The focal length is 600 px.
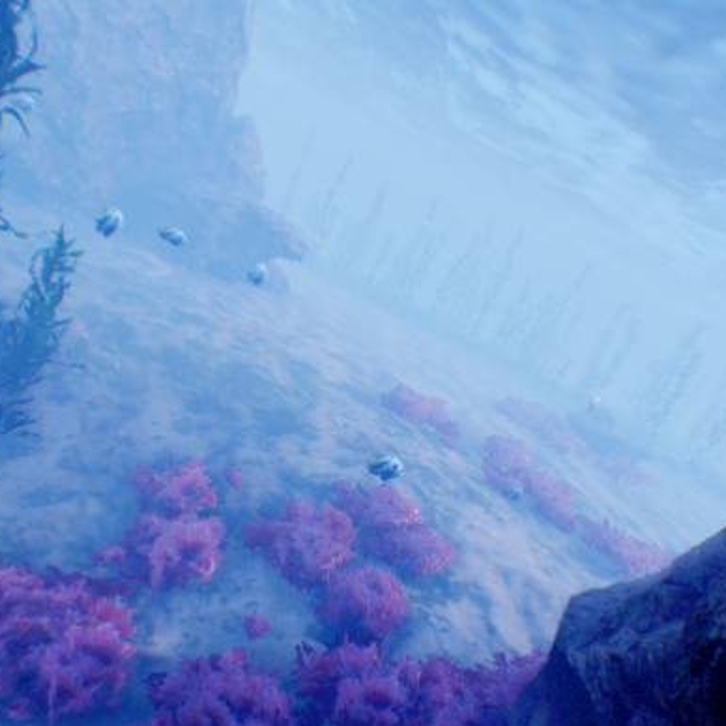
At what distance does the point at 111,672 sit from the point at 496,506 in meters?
9.24

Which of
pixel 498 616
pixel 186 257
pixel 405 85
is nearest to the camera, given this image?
pixel 498 616

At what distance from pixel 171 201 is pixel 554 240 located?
195ft

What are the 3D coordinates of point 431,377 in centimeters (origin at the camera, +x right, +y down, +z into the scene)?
(291, 75, 2504)

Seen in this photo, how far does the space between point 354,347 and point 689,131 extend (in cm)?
1524

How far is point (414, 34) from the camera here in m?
29.6

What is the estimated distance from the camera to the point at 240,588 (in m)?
8.37

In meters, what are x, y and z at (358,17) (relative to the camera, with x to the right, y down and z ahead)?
(-0.11, -16.53, 31.60)

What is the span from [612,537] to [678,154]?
64.4 feet

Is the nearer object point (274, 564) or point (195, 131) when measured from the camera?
point (274, 564)

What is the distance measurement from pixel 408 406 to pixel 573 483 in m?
6.66

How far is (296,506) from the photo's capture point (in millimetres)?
9945

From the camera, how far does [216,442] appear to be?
11454 mm

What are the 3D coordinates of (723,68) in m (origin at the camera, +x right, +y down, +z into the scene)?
(10.57, -8.45, 18.19)

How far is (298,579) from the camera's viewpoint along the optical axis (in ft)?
27.8

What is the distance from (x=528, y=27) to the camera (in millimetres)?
22487

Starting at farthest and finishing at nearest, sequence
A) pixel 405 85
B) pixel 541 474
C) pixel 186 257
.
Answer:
pixel 405 85 > pixel 186 257 > pixel 541 474

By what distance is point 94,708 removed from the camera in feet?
19.7

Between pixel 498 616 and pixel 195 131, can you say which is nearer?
pixel 498 616

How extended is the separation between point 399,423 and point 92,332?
7.72 metres

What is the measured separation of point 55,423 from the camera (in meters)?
10.3

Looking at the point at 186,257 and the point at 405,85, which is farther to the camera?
the point at 405,85

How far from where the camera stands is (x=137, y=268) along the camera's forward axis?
19.3 m
